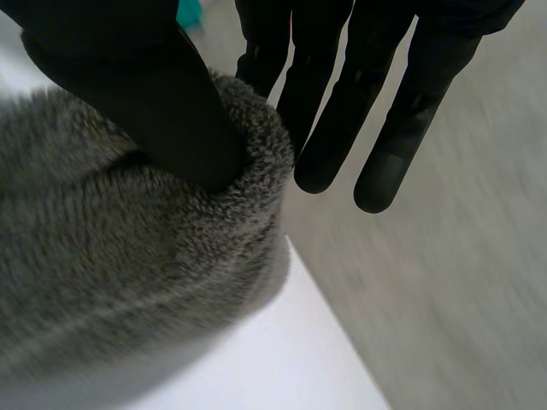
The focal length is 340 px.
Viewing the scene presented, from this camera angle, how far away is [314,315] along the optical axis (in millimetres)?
556

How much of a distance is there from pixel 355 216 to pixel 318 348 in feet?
0.87

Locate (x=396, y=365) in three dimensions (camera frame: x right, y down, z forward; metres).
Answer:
(0.222, 0.288, 0.590)

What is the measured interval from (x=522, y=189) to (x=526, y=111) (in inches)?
5.21

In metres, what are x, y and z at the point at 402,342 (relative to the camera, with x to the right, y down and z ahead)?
(0.234, 0.247, 0.591)

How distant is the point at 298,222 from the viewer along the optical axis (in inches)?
27.53

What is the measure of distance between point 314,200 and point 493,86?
1.236ft

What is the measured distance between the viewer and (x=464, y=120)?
596 millimetres

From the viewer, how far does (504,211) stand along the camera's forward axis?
0.55 meters

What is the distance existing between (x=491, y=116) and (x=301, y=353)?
507 millimetres

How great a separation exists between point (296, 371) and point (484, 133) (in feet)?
1.65

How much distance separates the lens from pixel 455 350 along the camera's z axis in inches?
21.91

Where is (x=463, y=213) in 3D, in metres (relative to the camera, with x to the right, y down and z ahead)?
(0.333, 0.019, 0.577)

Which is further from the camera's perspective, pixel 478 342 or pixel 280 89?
pixel 280 89

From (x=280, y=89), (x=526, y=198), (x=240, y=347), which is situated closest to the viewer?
(x=240, y=347)

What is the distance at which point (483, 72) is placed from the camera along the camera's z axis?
0.59 meters

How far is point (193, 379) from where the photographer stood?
26.0 centimetres

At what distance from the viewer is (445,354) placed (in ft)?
1.84

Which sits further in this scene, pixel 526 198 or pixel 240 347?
pixel 526 198

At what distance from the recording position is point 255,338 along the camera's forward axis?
1.200ft

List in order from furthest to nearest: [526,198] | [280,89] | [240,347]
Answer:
[280,89] > [526,198] > [240,347]

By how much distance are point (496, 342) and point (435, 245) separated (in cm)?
17.5

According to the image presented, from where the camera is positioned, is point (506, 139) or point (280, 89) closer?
point (506, 139)
